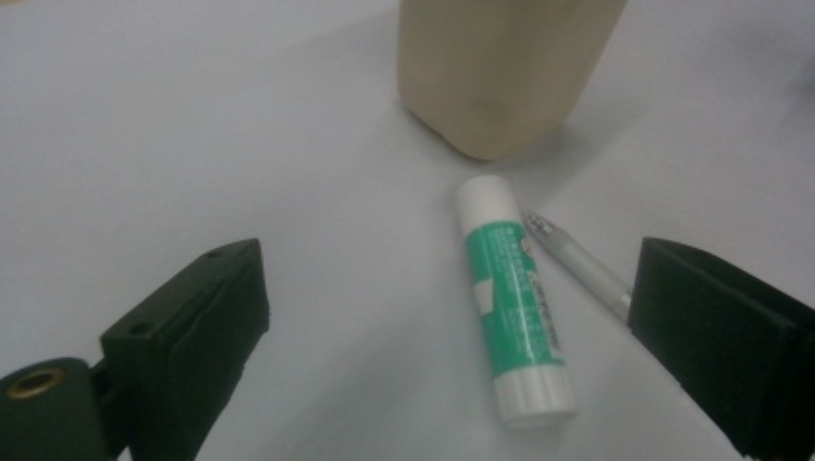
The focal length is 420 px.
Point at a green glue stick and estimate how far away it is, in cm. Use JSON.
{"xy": [531, 379], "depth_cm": 13.0}
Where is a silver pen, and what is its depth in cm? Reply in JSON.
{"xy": [592, 273], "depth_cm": 17.4}
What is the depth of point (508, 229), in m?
0.16
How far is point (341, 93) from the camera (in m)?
0.24
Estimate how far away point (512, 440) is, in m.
0.14
